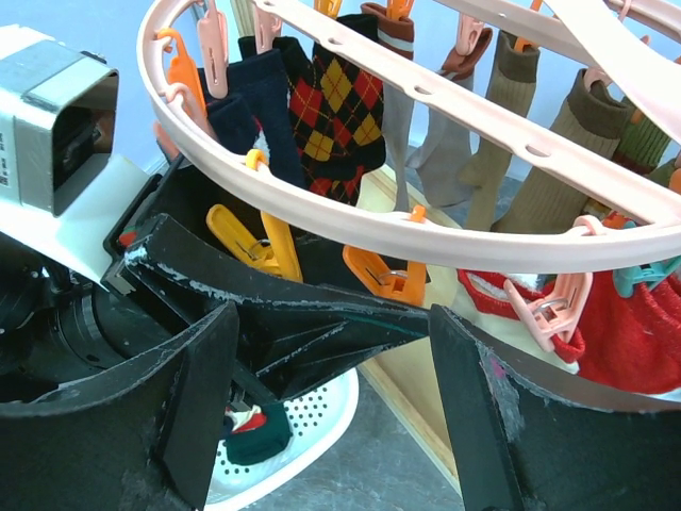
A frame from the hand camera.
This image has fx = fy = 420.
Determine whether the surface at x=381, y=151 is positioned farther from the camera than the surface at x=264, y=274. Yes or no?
Yes.
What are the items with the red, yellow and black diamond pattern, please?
Argyle socks
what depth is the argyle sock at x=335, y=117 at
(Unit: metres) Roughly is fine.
0.43 meters.
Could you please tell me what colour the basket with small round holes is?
The basket is white.
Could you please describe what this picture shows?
A black robotic gripper is near a round, pale pink drying rack with socks hanging from colourful clips, and a white basket holding more fabric items sits below.
